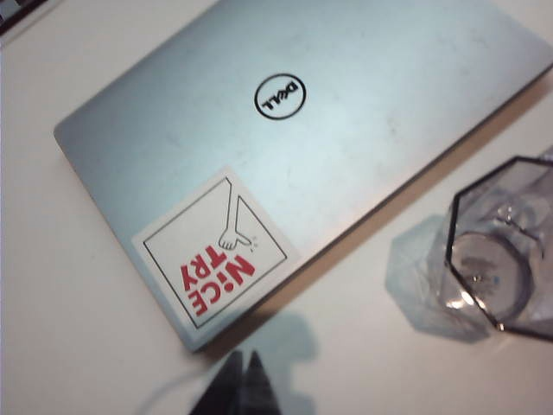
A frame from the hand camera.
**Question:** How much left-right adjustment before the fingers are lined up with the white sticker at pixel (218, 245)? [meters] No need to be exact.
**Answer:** 0.04 m left

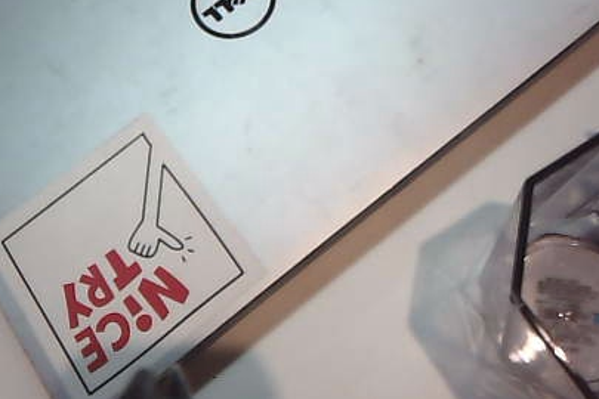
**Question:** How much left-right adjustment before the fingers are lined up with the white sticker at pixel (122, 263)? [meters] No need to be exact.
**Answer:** 0.04 m left

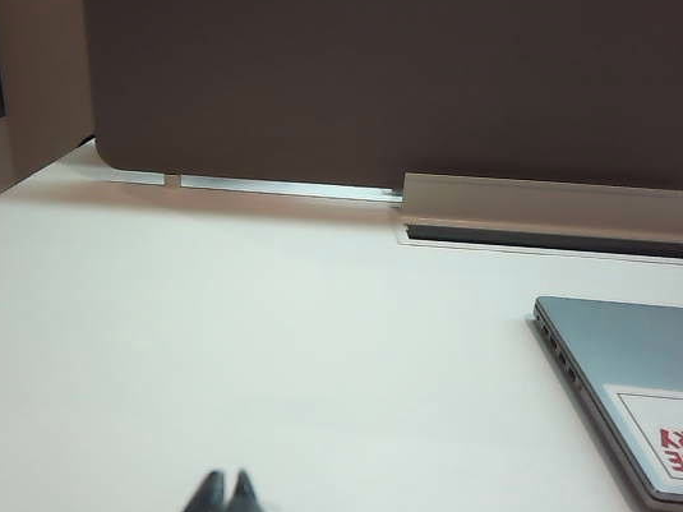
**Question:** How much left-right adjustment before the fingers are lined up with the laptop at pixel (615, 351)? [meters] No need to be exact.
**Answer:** 0.25 m right

